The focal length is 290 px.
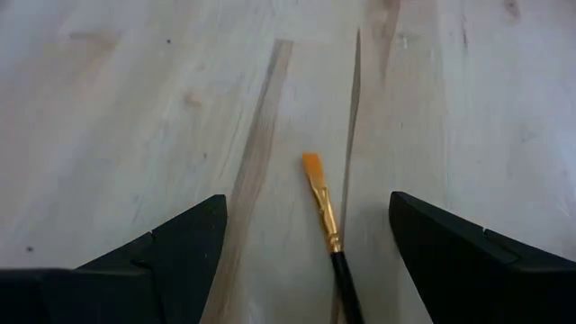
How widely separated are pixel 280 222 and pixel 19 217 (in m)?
0.109

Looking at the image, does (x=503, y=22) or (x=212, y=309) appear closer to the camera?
(x=212, y=309)

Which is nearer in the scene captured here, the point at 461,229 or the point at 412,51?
the point at 461,229

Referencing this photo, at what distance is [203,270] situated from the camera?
0.083 m

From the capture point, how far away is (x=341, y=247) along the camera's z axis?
10.7 centimetres

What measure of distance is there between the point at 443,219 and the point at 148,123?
0.128 metres

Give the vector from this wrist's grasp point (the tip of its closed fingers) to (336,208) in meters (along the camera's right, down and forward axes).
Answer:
(0.009, 0.000, 0.006)

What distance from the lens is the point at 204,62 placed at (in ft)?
0.506

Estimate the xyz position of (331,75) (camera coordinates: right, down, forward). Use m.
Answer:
(0.023, -0.043, 0.147)

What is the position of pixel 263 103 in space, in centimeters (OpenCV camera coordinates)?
(-1.1, -2.8, 14.1)

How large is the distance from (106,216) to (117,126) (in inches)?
1.74

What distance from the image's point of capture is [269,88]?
0.145m

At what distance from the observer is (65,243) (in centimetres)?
11.4

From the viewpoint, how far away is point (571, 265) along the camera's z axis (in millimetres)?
60

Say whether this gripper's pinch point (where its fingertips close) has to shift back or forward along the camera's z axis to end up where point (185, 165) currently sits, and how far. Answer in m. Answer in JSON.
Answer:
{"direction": "forward", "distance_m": 0.018}

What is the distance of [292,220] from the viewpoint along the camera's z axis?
0.375 ft

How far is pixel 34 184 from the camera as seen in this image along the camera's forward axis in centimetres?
12.6

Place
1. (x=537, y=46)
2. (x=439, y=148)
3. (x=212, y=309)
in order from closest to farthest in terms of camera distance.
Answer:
(x=212, y=309), (x=439, y=148), (x=537, y=46)

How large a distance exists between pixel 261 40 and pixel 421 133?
0.097 m

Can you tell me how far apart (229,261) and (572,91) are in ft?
0.567

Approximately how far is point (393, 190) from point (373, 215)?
0.014 meters

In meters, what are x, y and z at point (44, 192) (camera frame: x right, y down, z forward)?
(-0.104, 0.013, 0.125)

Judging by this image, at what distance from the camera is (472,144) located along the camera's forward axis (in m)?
0.126

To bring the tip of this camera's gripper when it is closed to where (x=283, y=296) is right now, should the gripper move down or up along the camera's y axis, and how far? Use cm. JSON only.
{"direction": "down", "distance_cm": 2.9}

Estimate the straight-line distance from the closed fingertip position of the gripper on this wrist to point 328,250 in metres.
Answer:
0.016

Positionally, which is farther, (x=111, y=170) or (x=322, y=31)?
(x=322, y=31)

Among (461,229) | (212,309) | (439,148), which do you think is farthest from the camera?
(439,148)
